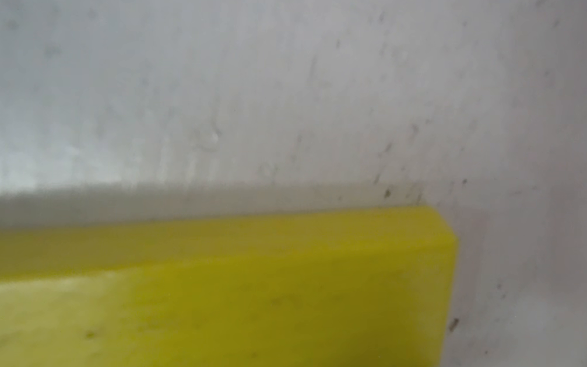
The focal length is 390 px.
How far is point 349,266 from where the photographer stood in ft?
0.204

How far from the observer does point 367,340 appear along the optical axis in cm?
6.8

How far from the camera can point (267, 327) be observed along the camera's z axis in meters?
0.065

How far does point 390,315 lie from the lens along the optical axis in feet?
0.219

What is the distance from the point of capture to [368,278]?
0.063 m

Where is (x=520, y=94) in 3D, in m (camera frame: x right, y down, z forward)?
(0.041, -0.015, 0.067)

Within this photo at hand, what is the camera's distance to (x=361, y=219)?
0.069 meters

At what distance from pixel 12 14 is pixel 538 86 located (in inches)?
3.17

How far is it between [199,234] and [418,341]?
1.70 inches

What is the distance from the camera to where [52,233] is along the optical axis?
65mm

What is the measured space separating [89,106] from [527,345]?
0.347 ft

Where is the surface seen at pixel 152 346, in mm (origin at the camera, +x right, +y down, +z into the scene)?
(-22, 24, 64)

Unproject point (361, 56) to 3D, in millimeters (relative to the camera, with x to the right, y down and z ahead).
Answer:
(11, -18, 62)

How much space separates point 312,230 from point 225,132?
0.80 inches

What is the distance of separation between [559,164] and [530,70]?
20 millimetres

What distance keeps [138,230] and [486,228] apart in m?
0.066

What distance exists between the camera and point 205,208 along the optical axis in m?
0.068

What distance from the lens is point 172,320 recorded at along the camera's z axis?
62 mm
